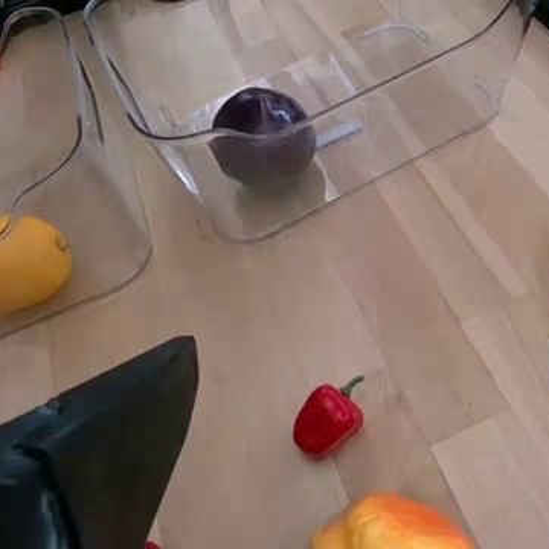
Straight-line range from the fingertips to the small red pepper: 6 inches.
